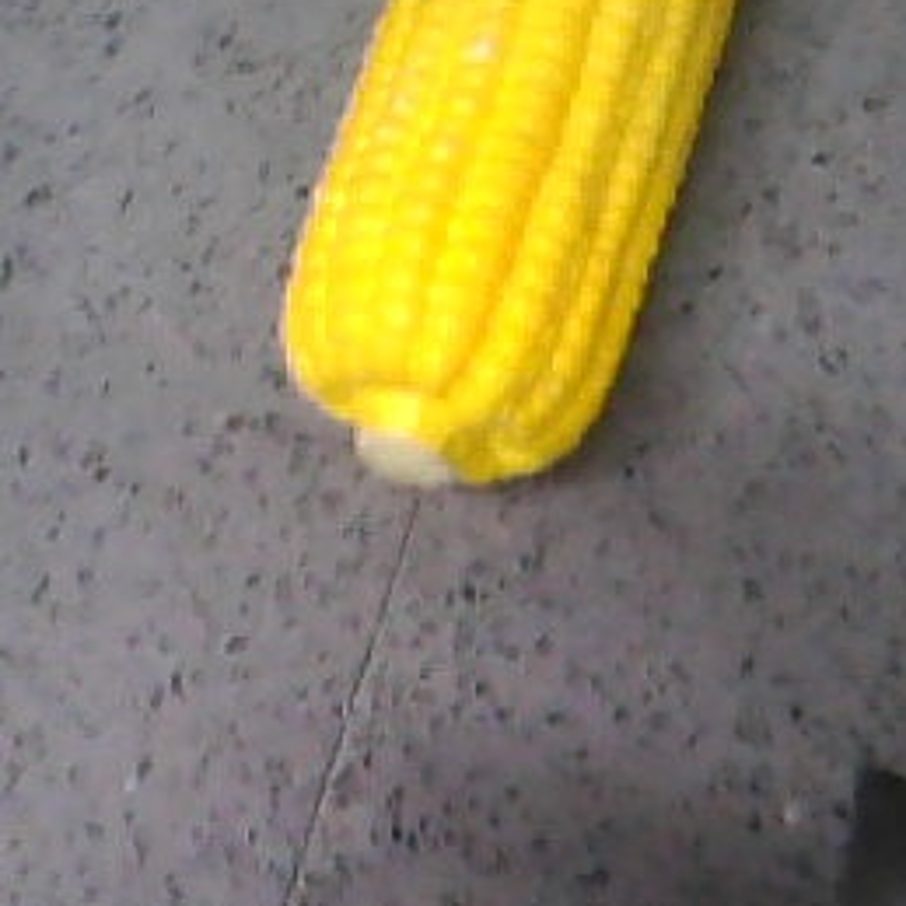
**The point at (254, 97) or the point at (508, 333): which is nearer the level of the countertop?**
point at (254, 97)

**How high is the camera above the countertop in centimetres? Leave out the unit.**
26.1

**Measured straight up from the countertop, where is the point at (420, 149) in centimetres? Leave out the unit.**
4.6

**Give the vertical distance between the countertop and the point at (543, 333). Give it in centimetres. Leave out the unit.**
4.4

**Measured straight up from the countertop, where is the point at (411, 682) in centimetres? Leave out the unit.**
0.0

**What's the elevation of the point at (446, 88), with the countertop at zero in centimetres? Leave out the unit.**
4.6

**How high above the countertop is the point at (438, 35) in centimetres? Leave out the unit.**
4.6

